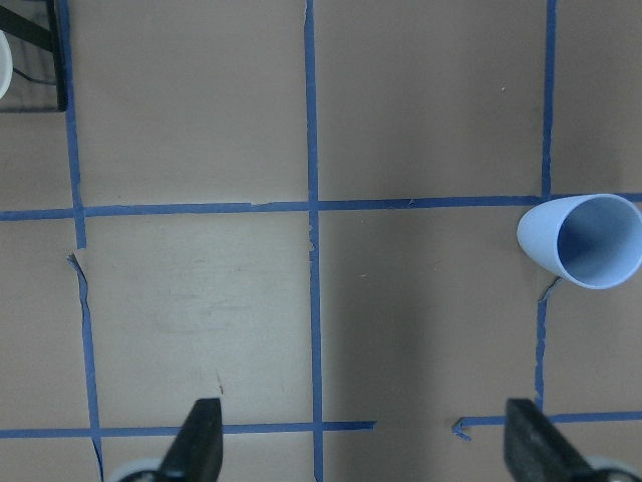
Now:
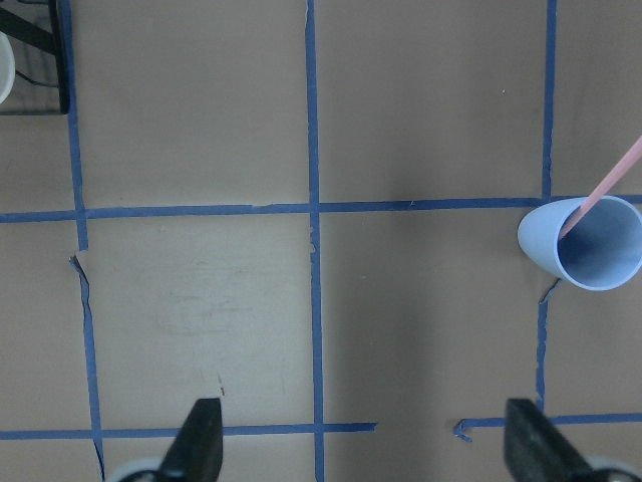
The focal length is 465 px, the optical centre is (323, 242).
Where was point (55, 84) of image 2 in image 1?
[53, 82]
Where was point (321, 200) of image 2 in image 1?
[320, 198]
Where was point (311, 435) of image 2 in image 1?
[310, 433]
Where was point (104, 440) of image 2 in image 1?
[103, 439]
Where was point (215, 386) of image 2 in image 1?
[214, 384]
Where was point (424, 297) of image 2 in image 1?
[424, 296]
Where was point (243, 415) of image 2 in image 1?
[242, 413]
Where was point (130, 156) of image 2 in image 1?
[129, 154]
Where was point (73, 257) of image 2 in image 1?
[71, 255]
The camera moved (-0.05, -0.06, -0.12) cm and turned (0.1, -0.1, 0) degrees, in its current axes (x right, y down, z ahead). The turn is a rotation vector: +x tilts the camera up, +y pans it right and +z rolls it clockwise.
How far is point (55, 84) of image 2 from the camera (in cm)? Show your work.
Same point in image 1: (53, 82)
Lens distortion: small
Without the rotation = (53, 82) rotated by (-0.1, 0.1, 0) degrees = (54, 83)
Parallax in x = 54 − 55 = -1 px, too small to triangulate
Estimated depth ≈ 45.7 cm
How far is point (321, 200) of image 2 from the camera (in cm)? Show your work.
Same point in image 1: (320, 198)
Lens distortion: small
Without the rotation = (320, 198) rotated by (-0.1, 0.1, 0) degrees = (321, 199)
Parallax in y = 199 − 200 = -1 px, too small to triangulate
Estimated depth ≈ 47.7 cm
